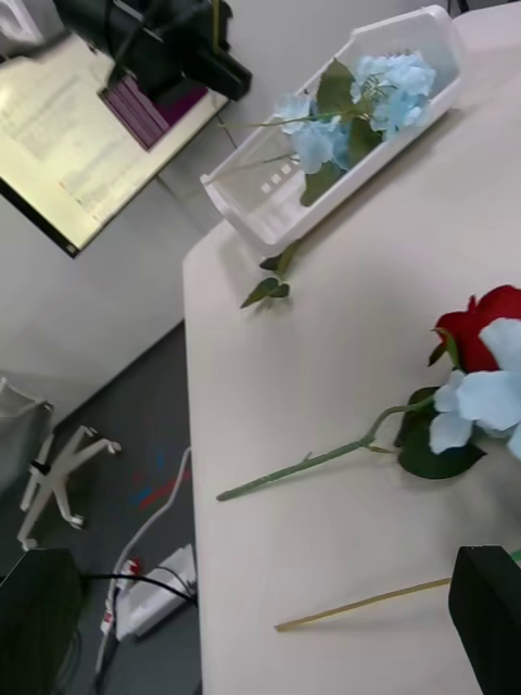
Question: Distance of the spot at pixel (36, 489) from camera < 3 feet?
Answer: no

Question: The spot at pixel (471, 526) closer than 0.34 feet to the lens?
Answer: no

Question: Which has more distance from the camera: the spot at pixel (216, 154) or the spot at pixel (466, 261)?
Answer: the spot at pixel (216, 154)

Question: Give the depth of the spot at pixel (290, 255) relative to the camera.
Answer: 2.0 feet

